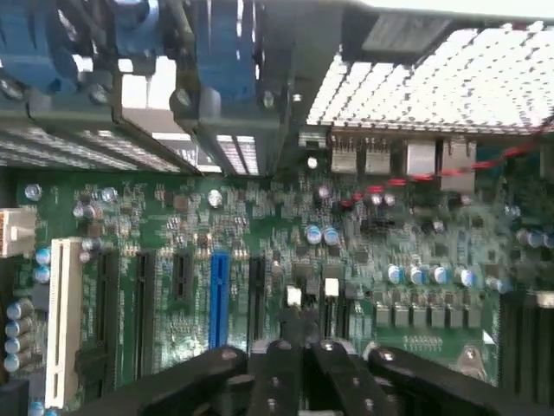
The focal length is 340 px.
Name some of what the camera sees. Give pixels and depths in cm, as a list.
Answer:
- motherboard (286, 251): 19.3 cm

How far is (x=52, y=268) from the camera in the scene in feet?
0.572

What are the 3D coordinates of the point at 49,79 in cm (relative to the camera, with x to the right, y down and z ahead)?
(-5.0, -2.9, 7.5)

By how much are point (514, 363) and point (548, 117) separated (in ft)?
0.472

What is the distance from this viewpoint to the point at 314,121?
0.486 ft

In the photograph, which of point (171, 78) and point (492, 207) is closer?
point (171, 78)

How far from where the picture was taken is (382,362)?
96 mm

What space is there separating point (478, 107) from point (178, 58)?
0.343ft

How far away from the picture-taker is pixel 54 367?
17.4cm

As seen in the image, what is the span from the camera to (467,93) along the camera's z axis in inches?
4.22

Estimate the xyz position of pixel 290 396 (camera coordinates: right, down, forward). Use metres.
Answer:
(0.003, 0.042, 0.077)

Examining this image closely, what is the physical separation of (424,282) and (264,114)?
0.154 metres

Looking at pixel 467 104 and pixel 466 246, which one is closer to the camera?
pixel 467 104

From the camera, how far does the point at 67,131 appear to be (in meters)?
0.096

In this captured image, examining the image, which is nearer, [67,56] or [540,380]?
[67,56]

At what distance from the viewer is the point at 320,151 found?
0.181 m

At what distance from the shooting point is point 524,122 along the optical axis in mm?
138

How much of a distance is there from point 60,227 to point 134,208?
0.043 metres
